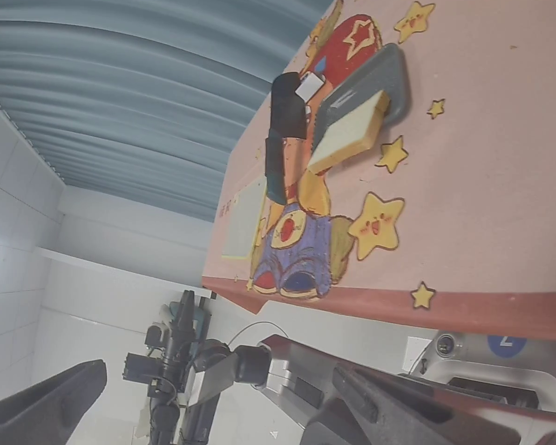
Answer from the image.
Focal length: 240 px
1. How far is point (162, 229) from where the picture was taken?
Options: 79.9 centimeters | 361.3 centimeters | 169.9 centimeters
361.3 centimeters
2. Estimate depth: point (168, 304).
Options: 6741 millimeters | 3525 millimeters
3525 millimeters
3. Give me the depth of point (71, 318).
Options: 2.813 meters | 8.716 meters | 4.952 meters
2.813 meters
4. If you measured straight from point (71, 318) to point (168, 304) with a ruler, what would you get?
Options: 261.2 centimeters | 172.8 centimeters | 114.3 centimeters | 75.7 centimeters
172.8 centimeters
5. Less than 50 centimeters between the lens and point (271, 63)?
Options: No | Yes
No
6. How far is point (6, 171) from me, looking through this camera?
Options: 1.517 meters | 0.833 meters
1.517 meters
